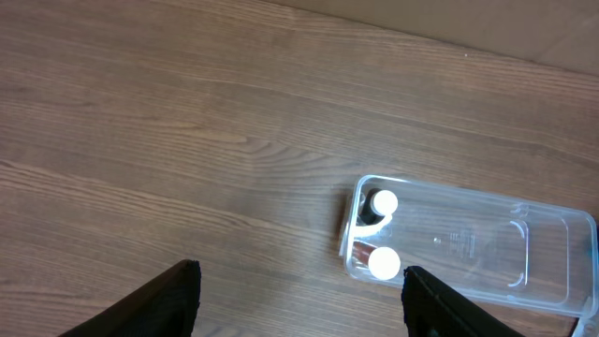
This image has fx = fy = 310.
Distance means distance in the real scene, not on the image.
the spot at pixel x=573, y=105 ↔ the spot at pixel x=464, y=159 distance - 23.8cm
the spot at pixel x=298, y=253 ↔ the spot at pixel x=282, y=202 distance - 8.1cm
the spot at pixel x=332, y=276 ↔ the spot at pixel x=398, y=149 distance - 23.1cm
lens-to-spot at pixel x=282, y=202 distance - 47.7cm
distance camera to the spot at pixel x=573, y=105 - 54.2cm
